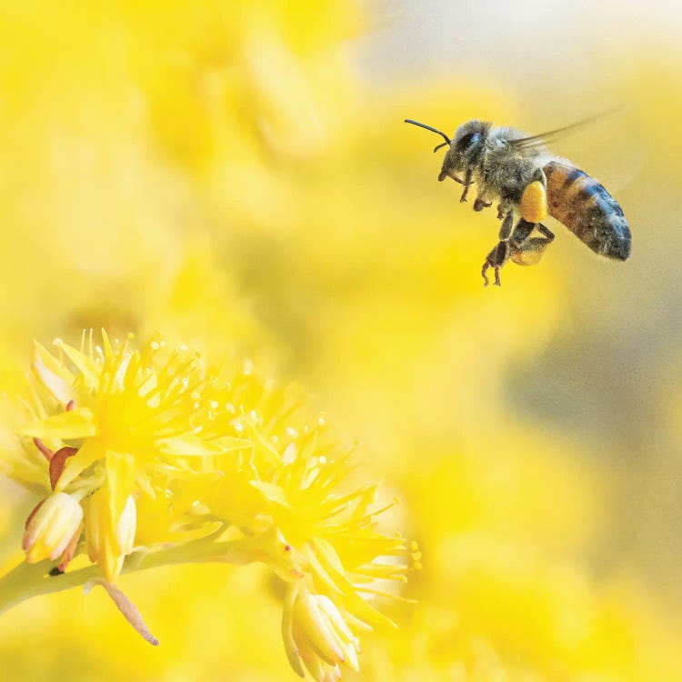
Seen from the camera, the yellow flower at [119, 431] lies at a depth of 8.0 centimeters.
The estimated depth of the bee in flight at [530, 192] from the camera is 9.4 centimeters.
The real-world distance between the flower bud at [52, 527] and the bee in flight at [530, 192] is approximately 3.8 centimeters.
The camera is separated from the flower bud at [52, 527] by 7.5 centimeters.
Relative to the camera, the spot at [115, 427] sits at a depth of 8.1 centimeters.
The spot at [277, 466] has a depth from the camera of 8.9 centimeters.
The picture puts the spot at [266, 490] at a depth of 8.5 centimeters.
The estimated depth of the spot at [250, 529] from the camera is 8.6 centimeters.
